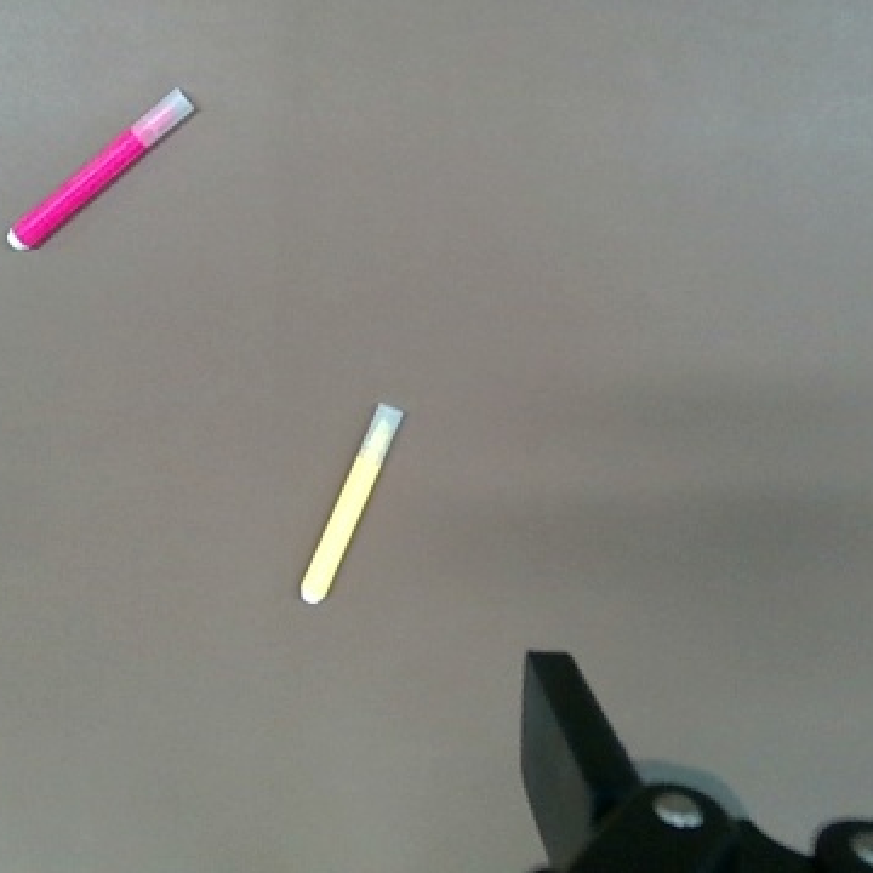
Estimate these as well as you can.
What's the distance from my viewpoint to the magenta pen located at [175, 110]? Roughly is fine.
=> around 54 cm
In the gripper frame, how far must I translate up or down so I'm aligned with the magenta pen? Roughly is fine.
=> up by 14 cm
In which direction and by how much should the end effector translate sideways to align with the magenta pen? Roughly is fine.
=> left by 7 cm
